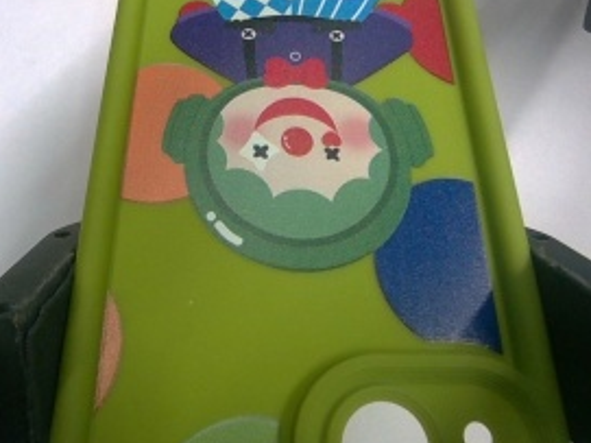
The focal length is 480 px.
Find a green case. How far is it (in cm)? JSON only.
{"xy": [306, 341], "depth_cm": 6.7}
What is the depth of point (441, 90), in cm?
8.2
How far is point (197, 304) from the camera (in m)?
0.068
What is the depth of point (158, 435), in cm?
6.2
